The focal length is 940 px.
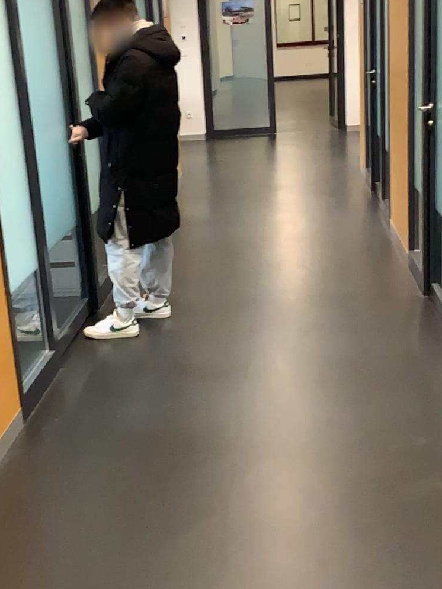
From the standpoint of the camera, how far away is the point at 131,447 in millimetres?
3502

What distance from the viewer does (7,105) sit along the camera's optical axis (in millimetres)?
3821

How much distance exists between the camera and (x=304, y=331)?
4.65 metres

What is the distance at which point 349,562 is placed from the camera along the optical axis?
268 cm

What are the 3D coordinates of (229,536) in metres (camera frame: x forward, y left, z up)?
(2.86, -0.03, -0.73)

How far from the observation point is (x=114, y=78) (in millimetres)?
4721

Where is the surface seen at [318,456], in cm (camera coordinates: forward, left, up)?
(334, -34, -57)

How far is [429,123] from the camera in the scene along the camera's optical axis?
495 centimetres

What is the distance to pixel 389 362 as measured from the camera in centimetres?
420

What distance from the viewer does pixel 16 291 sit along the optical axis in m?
4.02

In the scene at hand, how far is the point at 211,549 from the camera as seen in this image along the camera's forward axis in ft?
9.15
